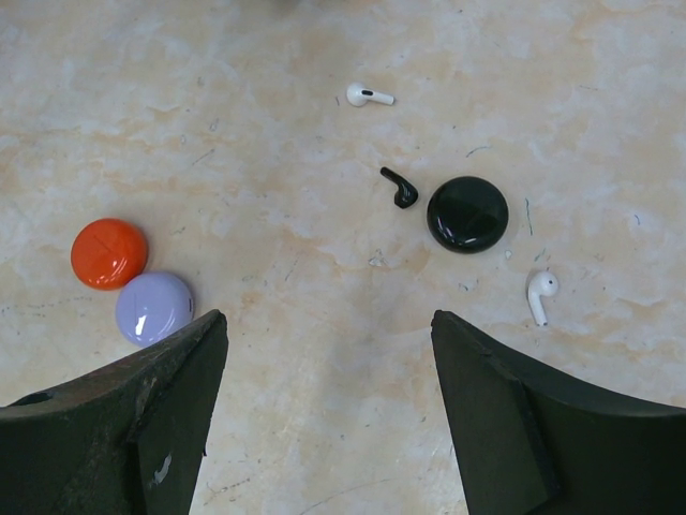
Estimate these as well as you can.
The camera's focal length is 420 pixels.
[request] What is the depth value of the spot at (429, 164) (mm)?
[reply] Estimated at 282 millimetres.
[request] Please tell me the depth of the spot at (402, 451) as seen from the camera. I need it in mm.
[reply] Looks like 251 millimetres.
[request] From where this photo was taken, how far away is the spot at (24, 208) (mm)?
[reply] Roughly 309 millimetres from the viewpoint.
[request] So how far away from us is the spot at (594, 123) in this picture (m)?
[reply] Depth: 0.276 metres.
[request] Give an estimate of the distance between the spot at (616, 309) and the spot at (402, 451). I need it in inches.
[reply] roughly 6.1 inches
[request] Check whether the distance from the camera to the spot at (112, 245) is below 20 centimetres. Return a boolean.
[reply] False
